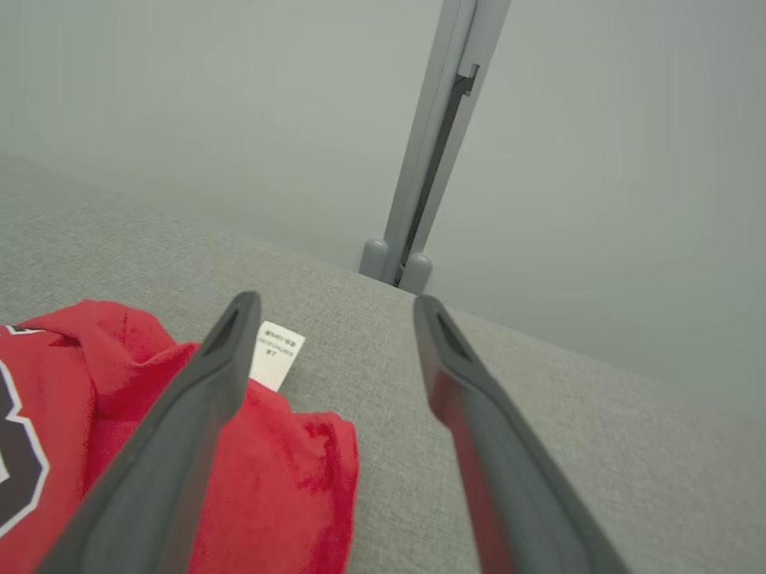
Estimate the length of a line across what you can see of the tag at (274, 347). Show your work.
Real span ~ 3.1 cm
Endpoints: (258, 382), (285, 327)
Apparent span = sqrt((285 - 258)**2 + (382 - 327)**2) = 61 px
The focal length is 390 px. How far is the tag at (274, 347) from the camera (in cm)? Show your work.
Distance = focal length * real span / apparent span = 390 * 3.1 / 61 = 19.8 cm
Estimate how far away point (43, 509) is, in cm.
13.7
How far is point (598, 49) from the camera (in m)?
0.38
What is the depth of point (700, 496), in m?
0.21
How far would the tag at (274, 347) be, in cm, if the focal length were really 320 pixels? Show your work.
Distance = focal length * real span / apparent span = 320 * 3.1 / 61 = 16.3 cm
